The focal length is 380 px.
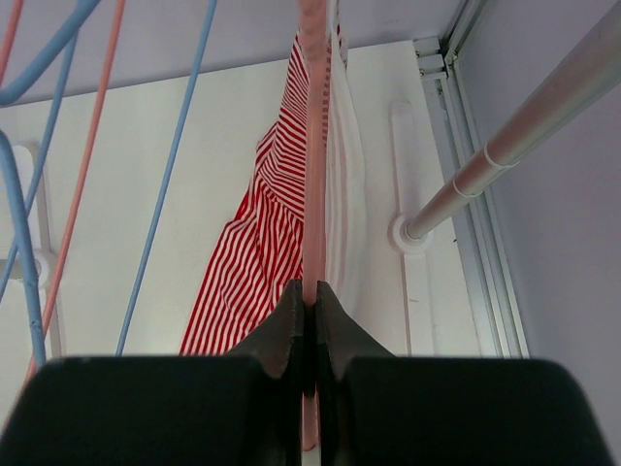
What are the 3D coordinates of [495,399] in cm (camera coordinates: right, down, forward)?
(1.5, 1.3, 3.1)

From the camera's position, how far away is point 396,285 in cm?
51.6

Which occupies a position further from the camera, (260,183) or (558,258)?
(260,183)

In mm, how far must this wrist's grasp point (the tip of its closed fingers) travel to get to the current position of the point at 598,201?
362

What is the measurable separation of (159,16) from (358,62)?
278mm

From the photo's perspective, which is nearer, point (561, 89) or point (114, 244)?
point (561, 89)

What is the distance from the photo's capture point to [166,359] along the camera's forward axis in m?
0.03

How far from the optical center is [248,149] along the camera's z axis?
0.55 m

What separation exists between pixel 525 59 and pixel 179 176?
18.60 inches

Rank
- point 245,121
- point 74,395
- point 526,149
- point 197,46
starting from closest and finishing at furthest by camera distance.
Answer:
point 74,395 < point 526,149 < point 197,46 < point 245,121

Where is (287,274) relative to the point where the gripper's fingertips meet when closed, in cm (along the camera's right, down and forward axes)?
(-3.4, 3.0, 35.5)

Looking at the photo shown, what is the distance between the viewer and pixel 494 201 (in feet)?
1.84

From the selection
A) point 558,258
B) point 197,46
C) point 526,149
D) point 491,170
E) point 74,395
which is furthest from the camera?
point 197,46

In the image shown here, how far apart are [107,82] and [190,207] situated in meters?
0.22

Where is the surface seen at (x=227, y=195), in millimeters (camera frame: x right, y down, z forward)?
(-124, -59, 542)

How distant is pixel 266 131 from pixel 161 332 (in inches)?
12.53

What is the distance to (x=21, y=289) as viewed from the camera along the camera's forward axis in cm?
52.9

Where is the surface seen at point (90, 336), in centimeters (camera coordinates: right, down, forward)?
(-30.7, 13.6, 51.6)

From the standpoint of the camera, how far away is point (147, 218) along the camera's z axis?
0.54 metres

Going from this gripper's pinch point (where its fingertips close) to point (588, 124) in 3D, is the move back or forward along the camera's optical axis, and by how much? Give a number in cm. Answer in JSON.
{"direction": "forward", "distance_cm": 21.7}

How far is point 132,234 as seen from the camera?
53.7 centimetres

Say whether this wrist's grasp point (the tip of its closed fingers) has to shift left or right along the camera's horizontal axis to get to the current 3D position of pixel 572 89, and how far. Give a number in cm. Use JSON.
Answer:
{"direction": "right", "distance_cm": 9.9}

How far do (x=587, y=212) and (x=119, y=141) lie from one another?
606mm

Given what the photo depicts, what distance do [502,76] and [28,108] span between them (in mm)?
686

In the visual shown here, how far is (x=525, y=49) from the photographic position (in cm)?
44.0

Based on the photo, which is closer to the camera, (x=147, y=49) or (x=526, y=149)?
(x=526, y=149)

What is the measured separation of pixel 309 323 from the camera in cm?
10.2
